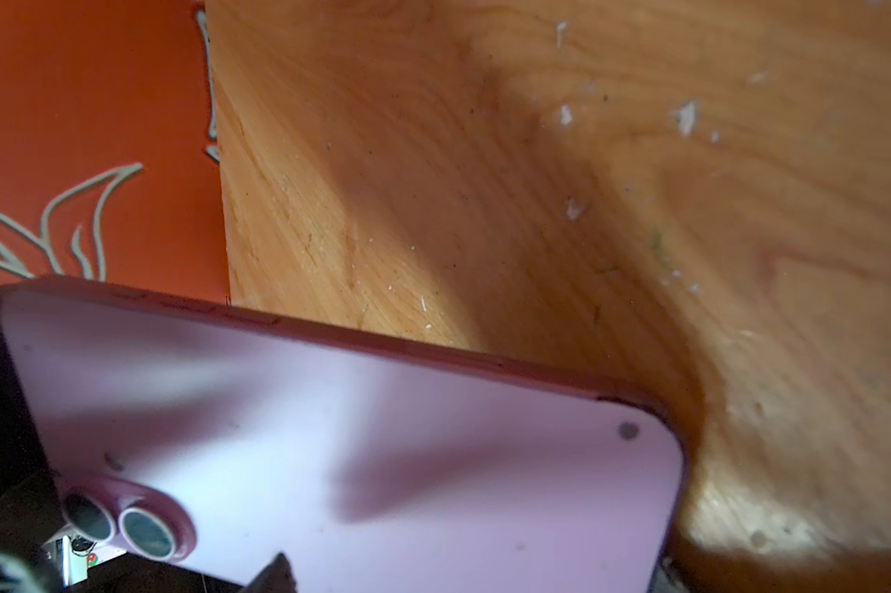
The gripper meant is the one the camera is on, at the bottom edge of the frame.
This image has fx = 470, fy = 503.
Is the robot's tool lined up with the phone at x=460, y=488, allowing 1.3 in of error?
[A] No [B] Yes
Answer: B
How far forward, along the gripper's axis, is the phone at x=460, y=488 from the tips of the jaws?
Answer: 7 mm
